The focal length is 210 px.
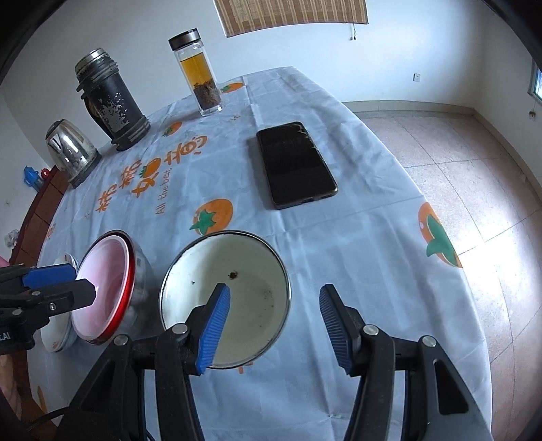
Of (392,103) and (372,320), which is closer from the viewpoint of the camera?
(372,320)

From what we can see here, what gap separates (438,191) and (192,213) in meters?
1.545

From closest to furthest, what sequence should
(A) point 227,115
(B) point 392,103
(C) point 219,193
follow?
(C) point 219,193, (A) point 227,115, (B) point 392,103

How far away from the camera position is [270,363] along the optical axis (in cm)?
14.3

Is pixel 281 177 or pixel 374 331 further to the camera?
pixel 281 177

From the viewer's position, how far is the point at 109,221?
0.299 metres

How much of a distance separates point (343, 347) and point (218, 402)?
143 mm

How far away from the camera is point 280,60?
1.363m

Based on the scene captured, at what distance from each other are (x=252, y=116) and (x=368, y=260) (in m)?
0.332

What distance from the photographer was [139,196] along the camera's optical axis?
1.019 feet

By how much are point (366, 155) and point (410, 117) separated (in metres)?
2.187

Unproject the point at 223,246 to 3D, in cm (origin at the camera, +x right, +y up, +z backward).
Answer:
(-4.0, -2.2, -17.3)

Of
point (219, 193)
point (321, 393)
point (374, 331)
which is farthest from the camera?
point (219, 193)

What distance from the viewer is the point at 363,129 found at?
28.4cm

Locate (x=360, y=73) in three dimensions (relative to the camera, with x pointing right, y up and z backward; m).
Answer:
(0.809, 1.376, -1.448)

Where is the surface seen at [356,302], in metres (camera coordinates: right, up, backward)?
(0.073, -0.069, -0.158)

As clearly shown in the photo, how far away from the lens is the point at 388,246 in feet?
0.583

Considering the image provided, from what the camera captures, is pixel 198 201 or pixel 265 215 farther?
pixel 198 201

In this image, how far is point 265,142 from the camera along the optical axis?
29.5 cm

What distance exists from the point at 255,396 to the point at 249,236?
0.137 meters

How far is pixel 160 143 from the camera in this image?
41.0 centimetres

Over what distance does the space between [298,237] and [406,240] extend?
112mm

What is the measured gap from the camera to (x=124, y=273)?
0.469 feet
